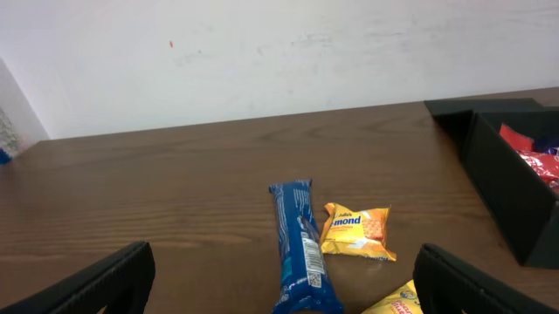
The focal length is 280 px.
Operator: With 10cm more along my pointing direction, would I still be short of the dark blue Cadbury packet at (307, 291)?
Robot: No
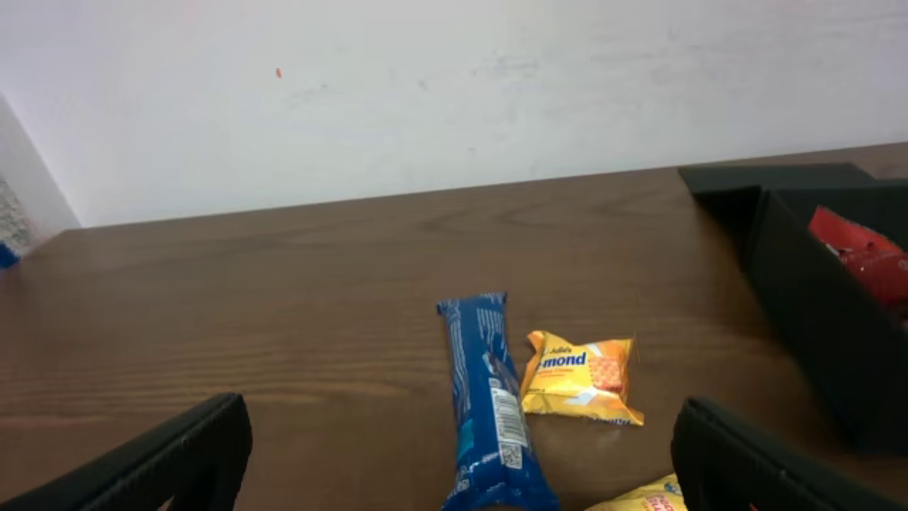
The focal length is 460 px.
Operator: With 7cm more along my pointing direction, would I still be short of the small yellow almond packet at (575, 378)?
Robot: Yes
